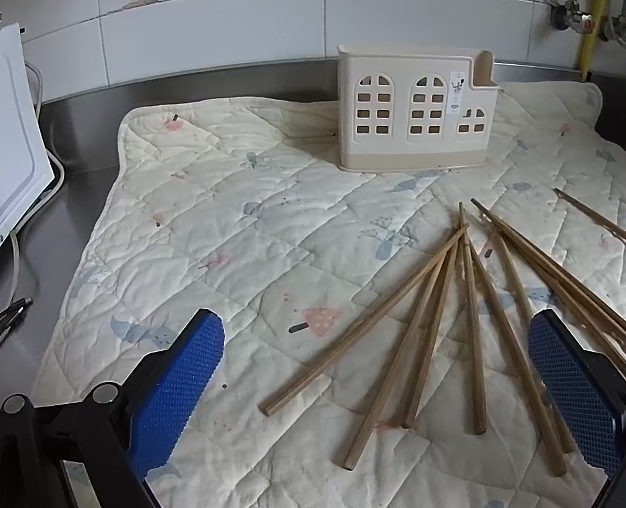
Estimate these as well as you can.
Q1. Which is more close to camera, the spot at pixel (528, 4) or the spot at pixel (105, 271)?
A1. The spot at pixel (105, 271).

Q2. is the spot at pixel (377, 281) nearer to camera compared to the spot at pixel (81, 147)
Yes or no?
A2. Yes.

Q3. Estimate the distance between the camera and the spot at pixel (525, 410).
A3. About 19.4 cm.

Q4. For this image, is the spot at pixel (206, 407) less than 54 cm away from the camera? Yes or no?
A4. Yes.

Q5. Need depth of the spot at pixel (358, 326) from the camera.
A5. About 26.2 cm.

